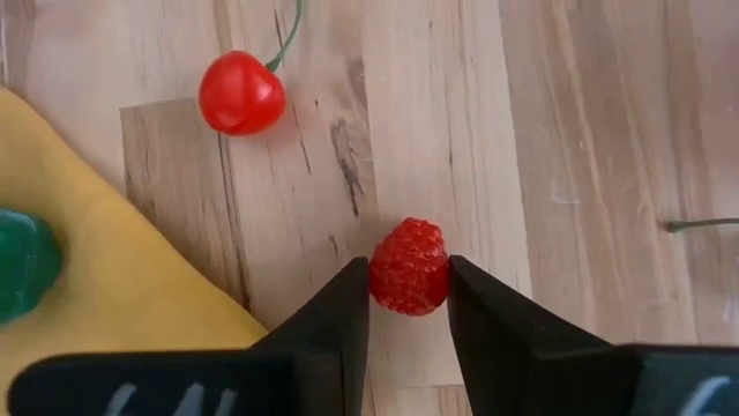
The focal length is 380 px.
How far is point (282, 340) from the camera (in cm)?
6.1
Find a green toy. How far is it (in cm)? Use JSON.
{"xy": [23, 260], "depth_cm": 10.5}
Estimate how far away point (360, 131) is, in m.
0.121
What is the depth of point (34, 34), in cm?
13.7
